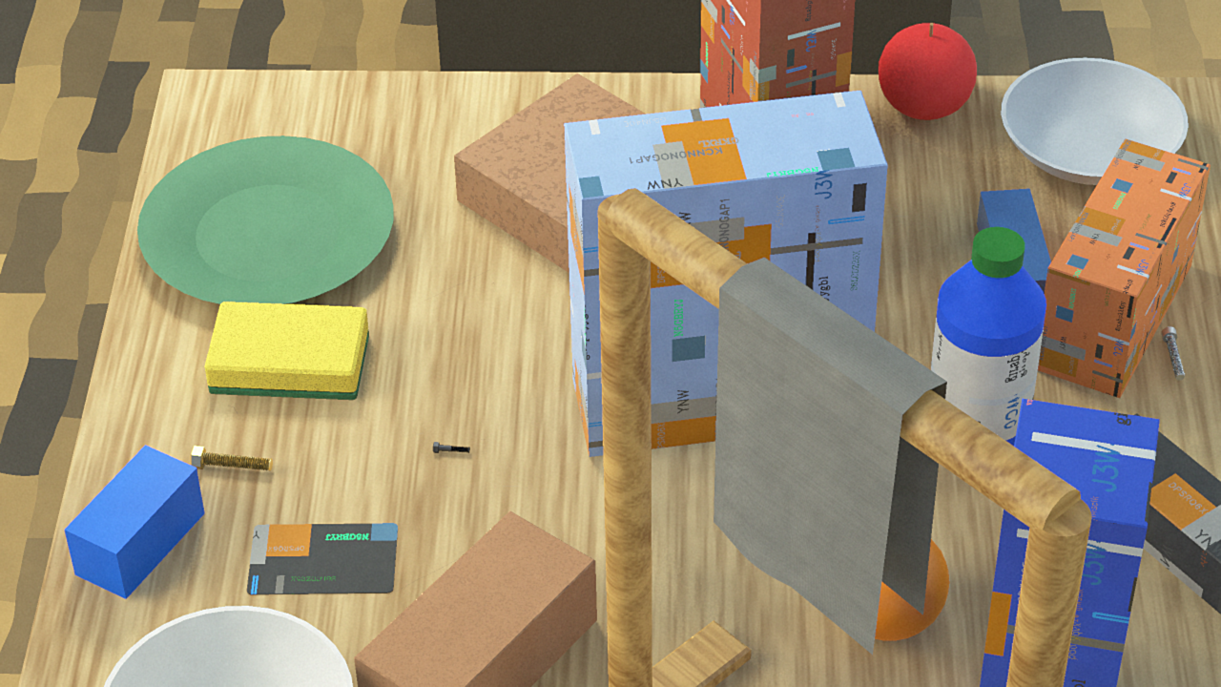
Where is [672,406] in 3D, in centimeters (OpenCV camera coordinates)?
(3.8, 3.8, 160.9)

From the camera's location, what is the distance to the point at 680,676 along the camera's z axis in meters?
1.492

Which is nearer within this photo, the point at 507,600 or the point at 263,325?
the point at 507,600

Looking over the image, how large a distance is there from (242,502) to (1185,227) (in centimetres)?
61.1

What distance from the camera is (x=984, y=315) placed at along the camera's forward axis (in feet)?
5.076

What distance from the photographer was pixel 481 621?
4.815 feet

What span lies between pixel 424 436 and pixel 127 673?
0.269 m

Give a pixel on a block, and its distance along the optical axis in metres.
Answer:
(134, 521), 1.543 metres

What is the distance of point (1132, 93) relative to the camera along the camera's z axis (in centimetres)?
184.2

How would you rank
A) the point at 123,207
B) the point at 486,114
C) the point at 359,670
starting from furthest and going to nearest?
the point at 123,207 → the point at 486,114 → the point at 359,670

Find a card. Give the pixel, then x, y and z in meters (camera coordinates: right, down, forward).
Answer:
(322, 558), at (-0.170, 0.127, 1.573)

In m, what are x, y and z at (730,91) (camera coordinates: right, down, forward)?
(0.080, -0.169, 1.785)

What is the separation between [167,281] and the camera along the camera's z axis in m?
1.722

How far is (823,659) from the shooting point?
4.969 feet

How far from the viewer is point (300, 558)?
1.573 m

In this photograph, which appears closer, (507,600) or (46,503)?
(507,600)

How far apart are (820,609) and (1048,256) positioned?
0.547 meters

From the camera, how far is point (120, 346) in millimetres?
1703

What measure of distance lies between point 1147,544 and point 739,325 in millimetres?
494
